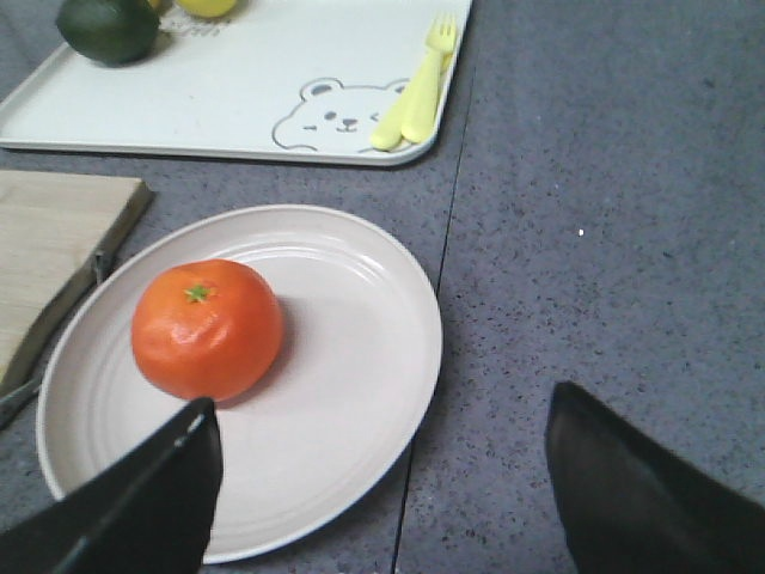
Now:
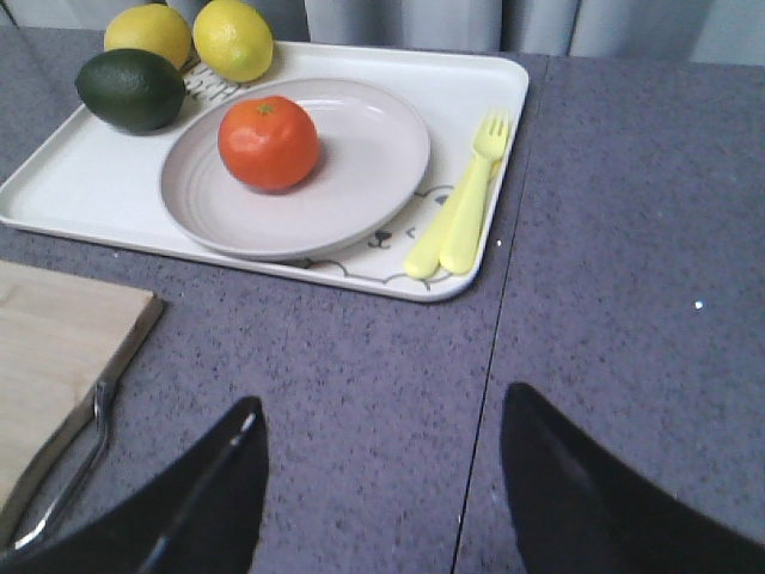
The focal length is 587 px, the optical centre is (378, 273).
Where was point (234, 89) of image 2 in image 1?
[204, 24]
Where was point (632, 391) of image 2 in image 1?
[576, 213]
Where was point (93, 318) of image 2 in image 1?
[88, 203]
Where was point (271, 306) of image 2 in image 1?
[251, 186]
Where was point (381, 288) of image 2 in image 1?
[351, 159]
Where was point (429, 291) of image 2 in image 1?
[393, 156]
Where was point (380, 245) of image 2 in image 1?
[348, 129]
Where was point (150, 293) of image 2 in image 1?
[138, 179]
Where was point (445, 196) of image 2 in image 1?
[403, 87]
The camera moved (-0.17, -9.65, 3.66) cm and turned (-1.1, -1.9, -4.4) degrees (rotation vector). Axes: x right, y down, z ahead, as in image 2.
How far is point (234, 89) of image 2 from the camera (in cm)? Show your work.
In image 1: (204, 24)
Lens distortion: small
With the camera's turn undone = (204, 24) rotated by (1.1, 1.9, 4.4) degrees = (244, 1)
Shift in y = 1 - 89 = -88 px
Pixels from centre = 1 - 273 = -272 px
Depth = (focal length * move down - pixels from centre * move ahead) / shift = (587 * (-9.65) - (-272) * 3.66) / (-88) = (-5664.55 - (-995.52)) / (-88) = -4669.03 / (-88) = 53.1 cm
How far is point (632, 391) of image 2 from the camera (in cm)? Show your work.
In image 1: (576, 213)
Lens distortion: small
With the camera's turn undone = (576, 213) rotated by (1.1, 1.9, 4.4) degrees = (603, 217)
Shift in y = 217 - 391 = -174 px
Pixels from centre = 217 - 273 = -56 px
Depth = (focal length * move down - pixels from centre * move ahead) / shift = (587 * (-9.65) - (-56) * 3.66) / (-174) = (-5664.55 - (-204.96)) / (-174) = -5459.59 / (-174) = 31.4 cm
